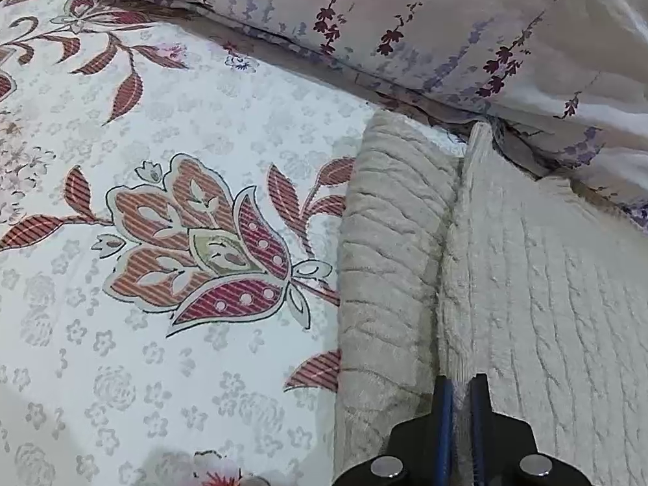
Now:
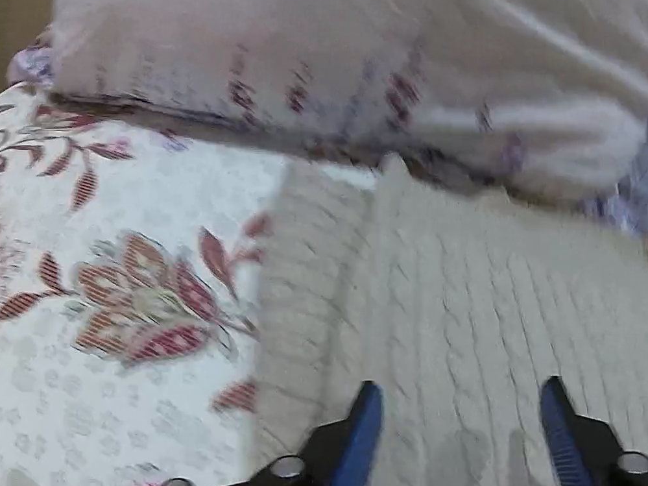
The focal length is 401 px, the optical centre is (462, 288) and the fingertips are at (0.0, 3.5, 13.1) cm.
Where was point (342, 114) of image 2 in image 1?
[433, 69]
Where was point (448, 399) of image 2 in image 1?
[542, 388]
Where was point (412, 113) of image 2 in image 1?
[505, 86]
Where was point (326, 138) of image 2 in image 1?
[404, 88]
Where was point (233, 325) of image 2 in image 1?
[308, 286]
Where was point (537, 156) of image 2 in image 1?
[606, 155]
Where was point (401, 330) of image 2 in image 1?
[499, 312]
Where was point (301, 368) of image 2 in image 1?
[394, 348]
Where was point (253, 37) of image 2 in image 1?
out of view
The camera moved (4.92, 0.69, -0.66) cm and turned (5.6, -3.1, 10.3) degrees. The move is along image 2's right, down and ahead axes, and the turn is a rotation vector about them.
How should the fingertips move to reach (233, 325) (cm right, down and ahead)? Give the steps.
Same point in image 1: (308, 286)
Lens distortion: too large to triangulate
Depth by eye ≈ 14.7 cm
Right of the camera ≈ -9.5 cm
Down from the camera ≈ 1.5 cm
Offset = (right, down, depth) - fingertips = (-9.5, 1.5, 14.7) - (0.0, 3.5, 13.1) = (-9.5, -2.0, 1.6) cm
Would closing now pinch that exact spot? no
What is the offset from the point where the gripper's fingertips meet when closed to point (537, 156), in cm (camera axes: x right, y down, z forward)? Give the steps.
Same point in image 1: (606, 155)
Lens distortion: too large to triangulate
Depth by eye ≈ 27.6 cm
Right of the camera ≈ 5.4 cm
Down from the camera ≈ -9.6 cm
Offset = (right, down, depth) - fingertips = (5.4, -9.6, 27.6) - (0.0, 3.5, 13.1) = (5.4, -13.1, 14.5) cm
Would closing now pinch that exact spot? no
